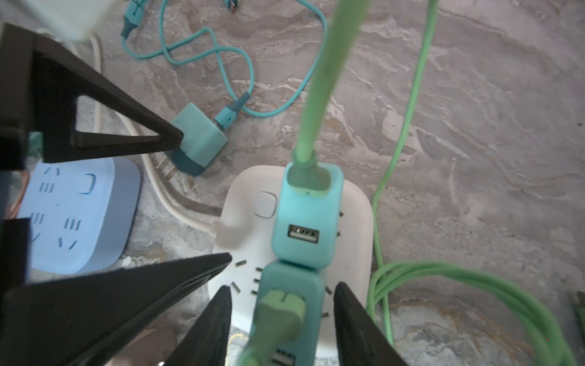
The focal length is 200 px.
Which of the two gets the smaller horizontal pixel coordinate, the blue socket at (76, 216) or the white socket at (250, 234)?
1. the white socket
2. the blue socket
2
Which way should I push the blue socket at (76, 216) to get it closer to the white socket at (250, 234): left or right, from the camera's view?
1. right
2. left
1
